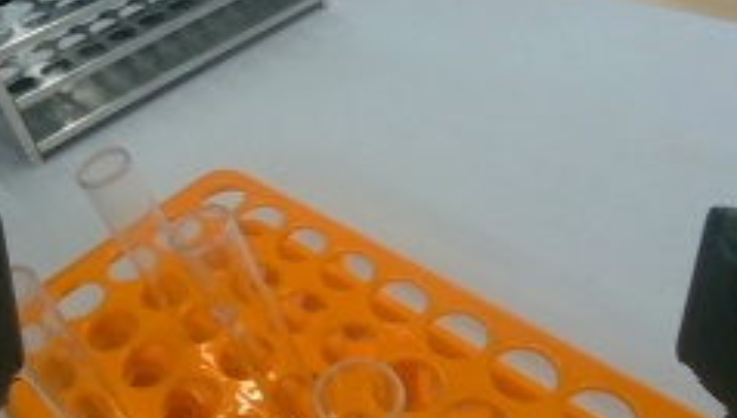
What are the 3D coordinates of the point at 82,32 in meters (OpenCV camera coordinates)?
(-0.164, -0.101, 0.373)

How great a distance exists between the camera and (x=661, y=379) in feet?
0.79

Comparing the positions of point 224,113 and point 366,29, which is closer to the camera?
point 224,113

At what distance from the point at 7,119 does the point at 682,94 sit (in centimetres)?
36.5

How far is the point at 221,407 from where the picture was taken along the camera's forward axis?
0.622 ft

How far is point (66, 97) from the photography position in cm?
38.2

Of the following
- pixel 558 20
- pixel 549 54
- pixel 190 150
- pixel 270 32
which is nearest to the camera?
pixel 190 150

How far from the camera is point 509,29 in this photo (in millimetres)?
446

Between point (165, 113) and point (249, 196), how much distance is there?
17.7 centimetres

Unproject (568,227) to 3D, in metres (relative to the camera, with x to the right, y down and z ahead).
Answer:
(0.086, 0.008, 0.302)

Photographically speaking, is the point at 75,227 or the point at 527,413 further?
the point at 75,227

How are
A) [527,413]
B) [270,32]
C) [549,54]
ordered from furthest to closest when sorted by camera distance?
[270,32], [549,54], [527,413]

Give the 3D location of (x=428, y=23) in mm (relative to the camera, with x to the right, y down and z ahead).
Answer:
(39, -125, 467)

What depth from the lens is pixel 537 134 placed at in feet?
1.17

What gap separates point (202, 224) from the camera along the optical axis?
0.15 metres

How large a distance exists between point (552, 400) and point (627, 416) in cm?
2.0

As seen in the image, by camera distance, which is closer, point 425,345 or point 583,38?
point 425,345

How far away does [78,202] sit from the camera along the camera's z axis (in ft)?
1.15

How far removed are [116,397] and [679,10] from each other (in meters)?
0.41

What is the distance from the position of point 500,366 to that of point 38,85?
30.4 cm

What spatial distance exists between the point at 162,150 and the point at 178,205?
131 mm

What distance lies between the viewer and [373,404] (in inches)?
4.73

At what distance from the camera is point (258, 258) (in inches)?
9.28
